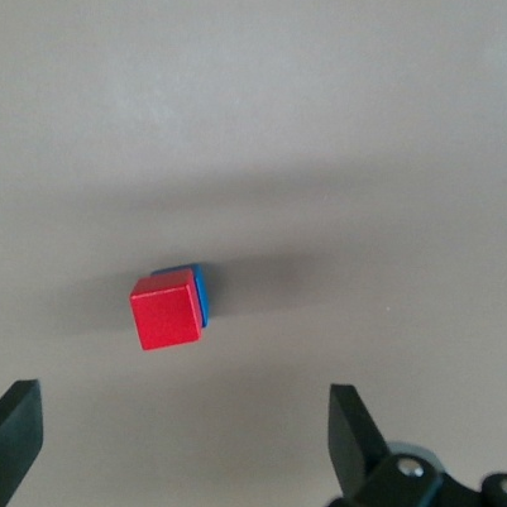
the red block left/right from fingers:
32 mm left
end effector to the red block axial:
227 mm
